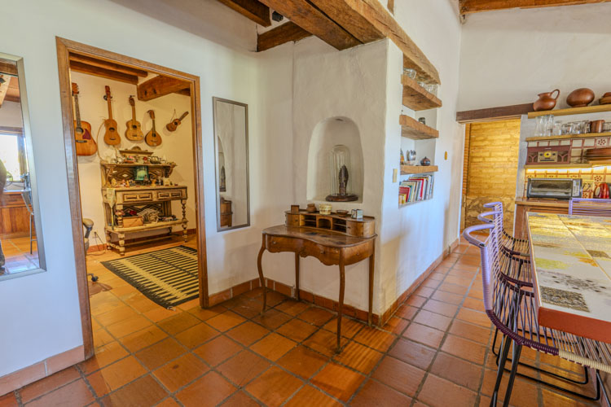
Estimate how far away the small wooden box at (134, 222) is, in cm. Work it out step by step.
Edge pixels: (122, 222), (143, 221)
Actual size ≈ 33.4 cm
Size in the image = √((143 − 122)² + (222 − 221)²) = 21 px
Focal length ≈ 280 px
Distance from the camera = focal length × actual size / size in the image = 280 × 33.4 / 21 = 445.3 cm
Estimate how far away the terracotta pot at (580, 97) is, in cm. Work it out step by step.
Edge pixels: (565, 100), (595, 95)
Actual size ≈ 37.6 cm
Size in the image = √((595 − 565)² + (100 − 95)²) = 30 px
Distance from the camera = focal length × actual size / size in the image = 280 × 37.6 / 30 = 350.9 cm
